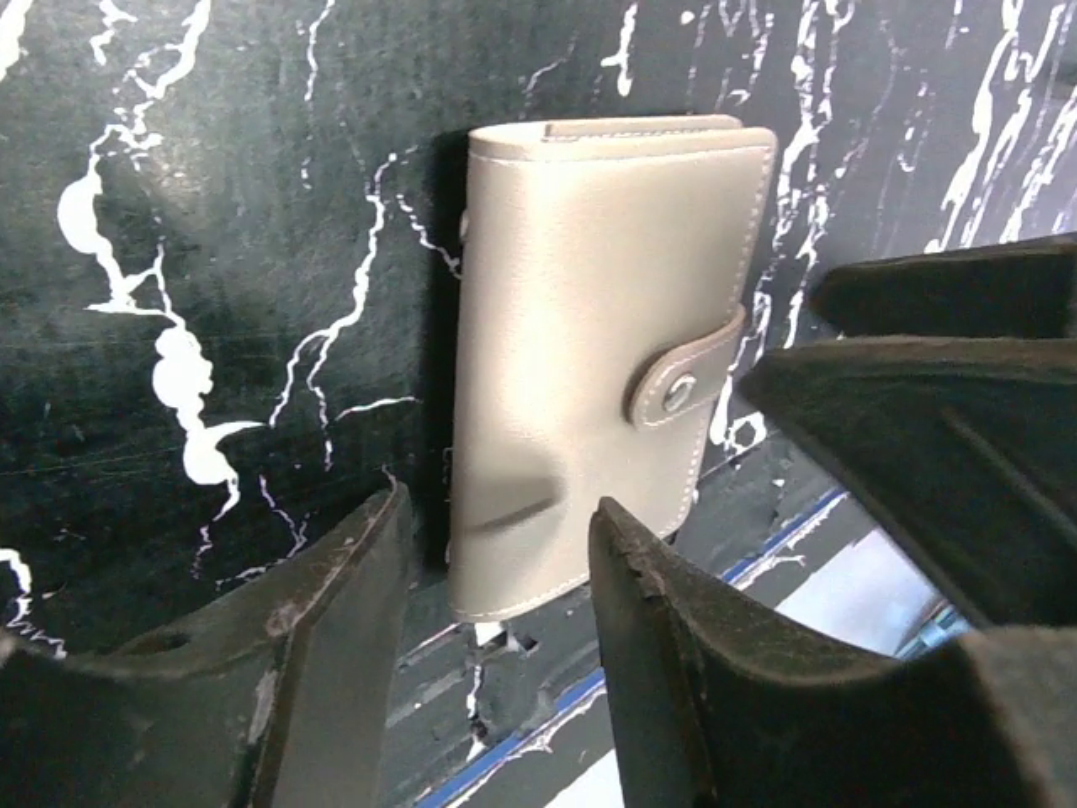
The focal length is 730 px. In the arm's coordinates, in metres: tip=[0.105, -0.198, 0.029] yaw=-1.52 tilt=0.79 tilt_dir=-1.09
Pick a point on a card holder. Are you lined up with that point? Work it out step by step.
Card holder: pixel (615, 202)
Going straight down, the gripper lands at: (493, 497)
Error right in the picture ≈ 0.023 m
Error up in the picture ≈ 0.057 m
Picture right, in the arm's axes = (cos(yaw), sin(yaw)) = (cos(-1.52), sin(-1.52)) = (0.051, -0.999)
Picture up, in the arm's axes = (-sin(yaw), cos(yaw)) = (0.999, 0.051)
Move = error right × picture right + error up × picture up = 0.023 × (0.051, -0.999) + 0.057 × (0.999, 0.051) = (0.058, -0.020) m
Target = tip + move = (0.105, -0.198) + (0.058, -0.020) = (0.163, -0.218) m
Length of the move = √(0.058² + (-0.020)²) = 0.061 m
Lined up (within 0.02 m)? 0.061 ≥ 0.02, so no
